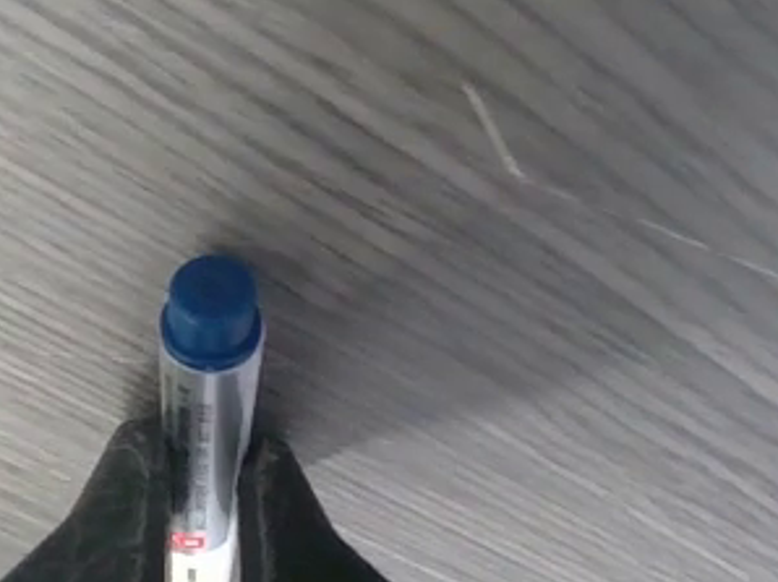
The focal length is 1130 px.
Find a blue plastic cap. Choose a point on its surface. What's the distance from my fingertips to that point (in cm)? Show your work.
Where the fingertips would meet: at (210, 454), depth ≈ 14.9 cm
Blue plastic cap: at (212, 317), depth ≈ 11.4 cm
Ahead = object depth − fingertip depth = 11.4 − 14.9 = -3.5 cm
Right of the fingertips ≈ 0.1 cm
Down from the fingertips ≈ -1.8 cm
Total distance = √(ahead² + right² + down²) = √((-3.5)² + 0.1² + (-1.8)²) = 3.9 cm
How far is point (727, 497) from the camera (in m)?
0.140
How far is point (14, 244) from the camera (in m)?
0.122
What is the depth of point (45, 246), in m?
0.121
